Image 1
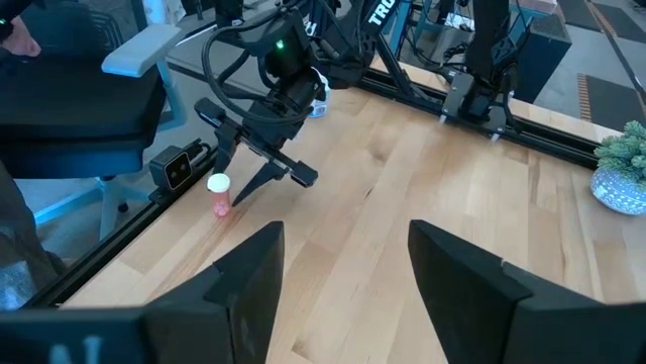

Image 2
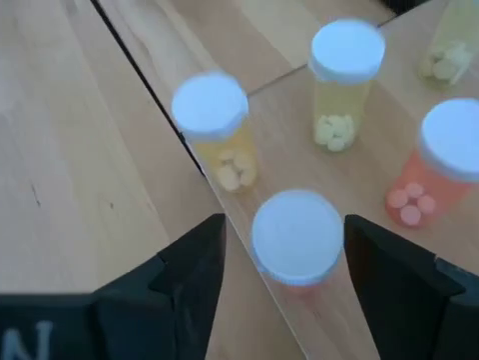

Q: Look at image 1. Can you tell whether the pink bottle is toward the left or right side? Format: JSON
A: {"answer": "left"}
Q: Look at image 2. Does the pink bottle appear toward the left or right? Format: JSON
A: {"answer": "right"}
